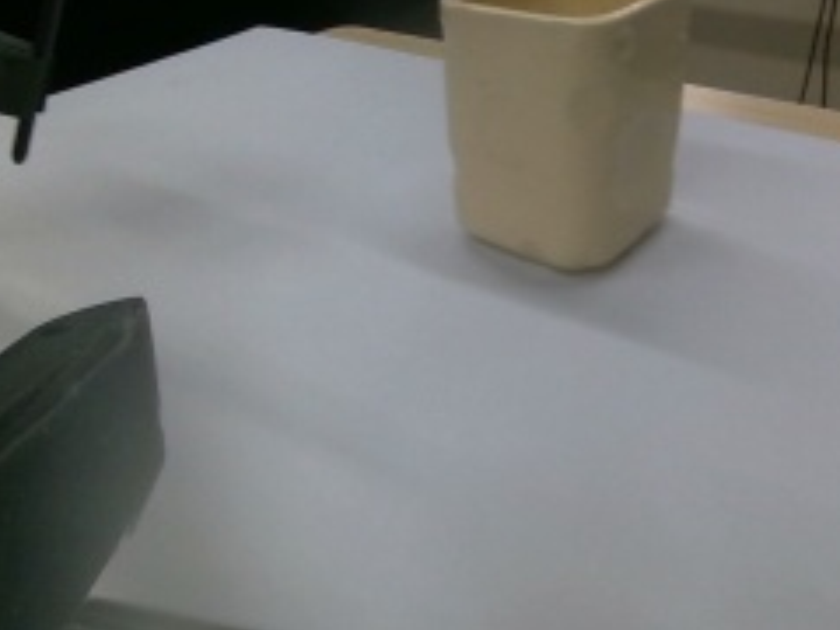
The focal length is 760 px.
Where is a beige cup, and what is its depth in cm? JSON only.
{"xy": [565, 33], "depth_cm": 26.5}
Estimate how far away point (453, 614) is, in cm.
19.5
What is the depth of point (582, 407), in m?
0.256
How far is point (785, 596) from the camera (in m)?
0.193
